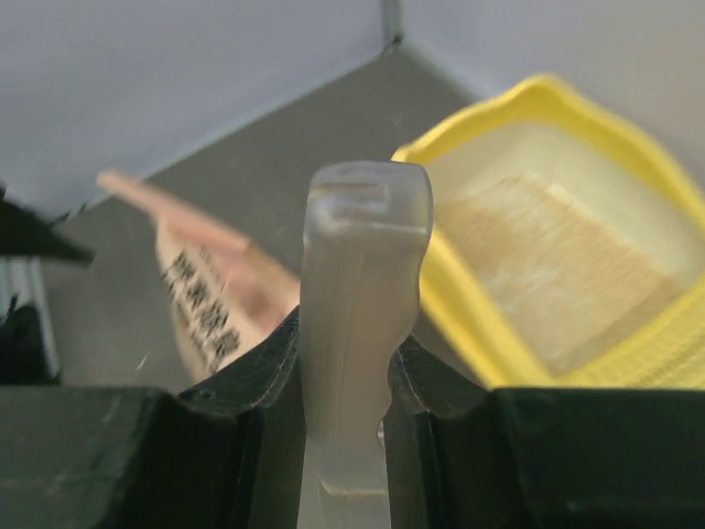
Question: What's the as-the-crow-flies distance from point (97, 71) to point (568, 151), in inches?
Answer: 26.0

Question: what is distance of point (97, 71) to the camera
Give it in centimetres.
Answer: 62.7

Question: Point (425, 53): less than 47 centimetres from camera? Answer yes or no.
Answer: No

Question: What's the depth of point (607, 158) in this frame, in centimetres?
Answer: 47.0

